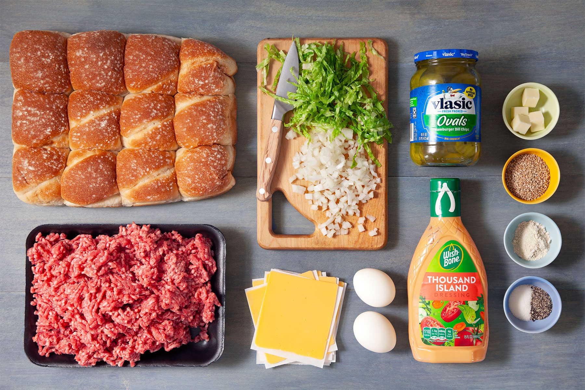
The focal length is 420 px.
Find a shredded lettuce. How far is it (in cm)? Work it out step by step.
Location: (332, 93)
Endpoints: (266, 44), (391, 138)
Span in the image = √((391 − 266)² + (138 − 44)²) = 156 px
True span ≈ 18.3 cm
Distance = focal length × true span ÷ span in the image = 420 × 18.3 ÷ 156 = 49.3 cm
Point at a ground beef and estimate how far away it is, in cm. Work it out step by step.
Location: (120, 293)
Endpoints: (31, 302), (210, 285)
Span in the image = √((210 − 31)² + (302 − 285)²) = 180 px
True span ≈ 20.8 cm
Distance = focal length × true span ÷ span in the image = 420 × 20.8 ÷ 180 = 48.5 cm
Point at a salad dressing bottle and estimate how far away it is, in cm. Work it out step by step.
Location: (448, 285)
Endpoints: (444, 178), (450, 362)
Span in the image = √((450 − 444)² + (362 − 178)²) = 184 px
True span ≈ 21.4 cm
Distance = focal length × true span ÷ span in the image = 420 × 21.4 ÷ 184 = 48.8 cm
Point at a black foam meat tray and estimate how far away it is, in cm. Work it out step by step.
Location: (147, 358)
Endpoints: (26, 295), (225, 307)
Span in the image = √((225 − 26)² + (307 − 295)²) = 199 px
True span ≈ 23.5 cm
Distance = focal length × true span ÷ span in the image = 420 × 23.5 ÷ 199 = 49.6 cm
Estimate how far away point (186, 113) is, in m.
0.49
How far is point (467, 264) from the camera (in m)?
0.48
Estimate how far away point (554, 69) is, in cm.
52.5
